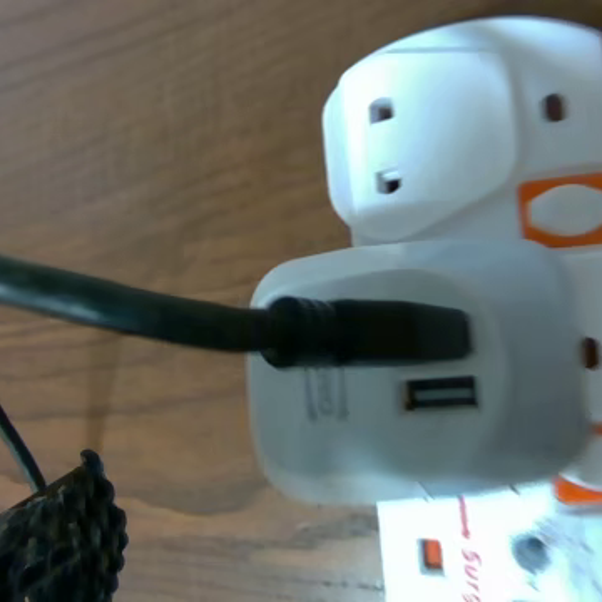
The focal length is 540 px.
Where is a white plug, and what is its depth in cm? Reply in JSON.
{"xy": [469, 425], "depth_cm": 8.9}
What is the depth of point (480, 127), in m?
0.123
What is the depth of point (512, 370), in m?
0.087
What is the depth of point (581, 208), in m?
0.118
